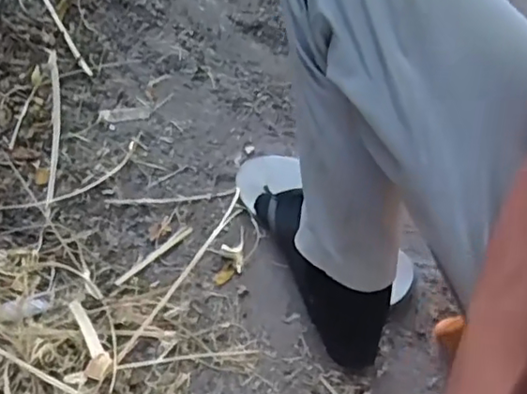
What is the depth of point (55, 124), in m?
0.825
